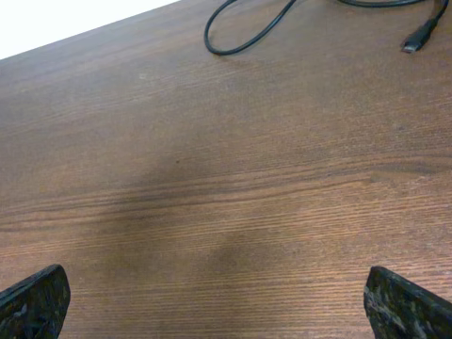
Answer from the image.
- fingertip distance (the small plug @ (418, 38)): 33.8 centimetres.
